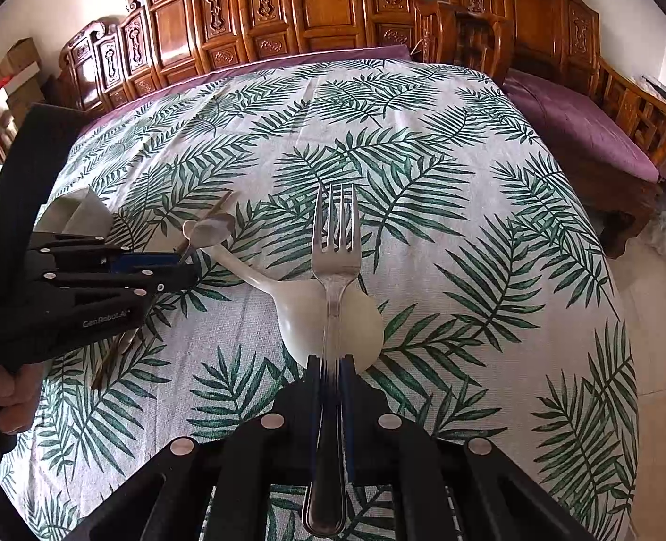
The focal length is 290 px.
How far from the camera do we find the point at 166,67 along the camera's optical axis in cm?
95.5

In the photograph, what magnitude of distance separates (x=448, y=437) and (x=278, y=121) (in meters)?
0.356

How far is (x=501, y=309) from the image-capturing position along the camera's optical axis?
0.161 metres

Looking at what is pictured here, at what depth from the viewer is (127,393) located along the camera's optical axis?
0.500ft

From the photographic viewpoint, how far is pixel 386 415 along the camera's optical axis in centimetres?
7.9

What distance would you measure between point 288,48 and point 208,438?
4.123 feet

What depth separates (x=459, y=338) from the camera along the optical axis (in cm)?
15.4

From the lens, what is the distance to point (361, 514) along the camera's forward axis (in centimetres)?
10.7

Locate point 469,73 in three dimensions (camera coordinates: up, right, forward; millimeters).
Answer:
(368, 249, 402)

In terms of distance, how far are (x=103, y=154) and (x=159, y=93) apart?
865 mm

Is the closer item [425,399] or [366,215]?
[425,399]

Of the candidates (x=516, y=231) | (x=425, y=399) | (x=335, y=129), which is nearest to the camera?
(x=425, y=399)

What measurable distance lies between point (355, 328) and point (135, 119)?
67.5 centimetres

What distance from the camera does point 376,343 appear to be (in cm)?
15.0

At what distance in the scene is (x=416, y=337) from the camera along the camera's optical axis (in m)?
0.158

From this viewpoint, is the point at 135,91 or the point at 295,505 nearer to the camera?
the point at 295,505

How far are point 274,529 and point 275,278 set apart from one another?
6.12 inches

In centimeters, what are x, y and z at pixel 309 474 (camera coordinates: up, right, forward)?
(-5.4, -0.6, 6.3)

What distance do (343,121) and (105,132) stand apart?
24.78 inches

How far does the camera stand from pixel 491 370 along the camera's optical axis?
14.1 cm

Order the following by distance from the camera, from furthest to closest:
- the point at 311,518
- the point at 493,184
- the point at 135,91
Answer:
the point at 135,91
the point at 493,184
the point at 311,518

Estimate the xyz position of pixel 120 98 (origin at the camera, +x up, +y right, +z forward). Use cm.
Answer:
(96.8, -113.8, 105.0)

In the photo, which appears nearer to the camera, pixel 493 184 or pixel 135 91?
pixel 493 184
